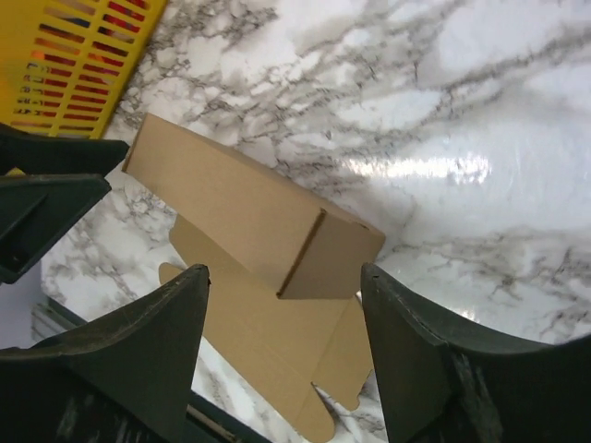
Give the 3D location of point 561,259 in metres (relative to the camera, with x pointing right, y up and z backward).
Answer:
(0.143, -0.020, -0.194)

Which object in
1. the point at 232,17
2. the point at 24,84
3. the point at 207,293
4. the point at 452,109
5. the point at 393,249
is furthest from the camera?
the point at 24,84

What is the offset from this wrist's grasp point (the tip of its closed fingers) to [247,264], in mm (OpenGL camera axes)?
(-22, -3, -48)

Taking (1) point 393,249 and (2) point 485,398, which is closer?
(2) point 485,398

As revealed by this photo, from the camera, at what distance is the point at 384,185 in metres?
0.254

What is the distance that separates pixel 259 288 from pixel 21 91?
33.0cm

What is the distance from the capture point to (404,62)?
242mm

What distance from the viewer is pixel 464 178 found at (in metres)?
0.223

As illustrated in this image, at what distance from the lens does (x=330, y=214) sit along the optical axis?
0.595ft

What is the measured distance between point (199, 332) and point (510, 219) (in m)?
0.181

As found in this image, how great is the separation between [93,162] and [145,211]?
14.7cm

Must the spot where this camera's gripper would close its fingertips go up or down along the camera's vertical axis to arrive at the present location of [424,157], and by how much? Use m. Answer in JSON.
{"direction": "up", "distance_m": 0.063}

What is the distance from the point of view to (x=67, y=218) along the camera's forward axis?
233 mm

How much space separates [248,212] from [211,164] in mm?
47

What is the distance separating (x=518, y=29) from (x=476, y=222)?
4.40 inches

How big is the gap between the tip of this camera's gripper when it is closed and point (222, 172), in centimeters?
9.5

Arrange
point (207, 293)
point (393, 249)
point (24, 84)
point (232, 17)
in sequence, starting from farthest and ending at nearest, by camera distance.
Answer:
point (24, 84), point (232, 17), point (393, 249), point (207, 293)

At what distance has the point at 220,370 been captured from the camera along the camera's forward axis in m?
0.369

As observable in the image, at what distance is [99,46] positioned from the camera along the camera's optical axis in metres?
0.395

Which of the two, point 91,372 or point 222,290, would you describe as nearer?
point 91,372

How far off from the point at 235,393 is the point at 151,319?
30.2 cm

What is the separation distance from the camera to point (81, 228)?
55.7cm

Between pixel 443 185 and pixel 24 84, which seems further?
pixel 24 84

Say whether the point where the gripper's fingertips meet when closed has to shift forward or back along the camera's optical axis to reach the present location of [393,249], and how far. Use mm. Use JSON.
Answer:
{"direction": "forward", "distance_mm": 103}

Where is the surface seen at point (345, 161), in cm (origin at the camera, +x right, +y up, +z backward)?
(3.6, 4.6, -27.2)

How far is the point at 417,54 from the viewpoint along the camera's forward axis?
23.7 centimetres

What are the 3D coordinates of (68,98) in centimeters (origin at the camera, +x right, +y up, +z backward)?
(-26.7, 14.6, -41.7)
